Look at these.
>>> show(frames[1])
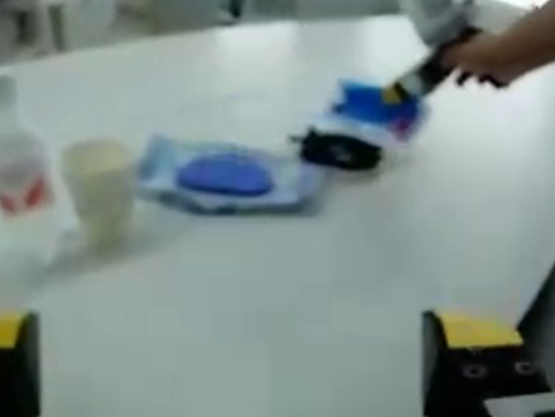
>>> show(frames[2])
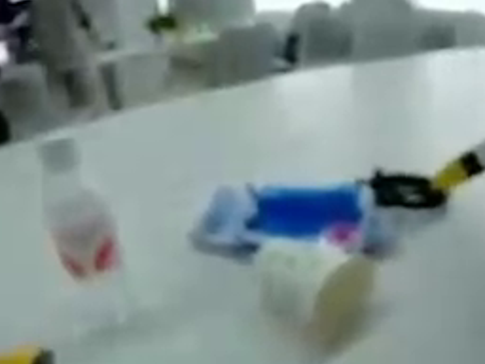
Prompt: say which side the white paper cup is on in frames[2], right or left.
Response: Right

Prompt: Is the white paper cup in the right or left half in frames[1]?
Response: Left

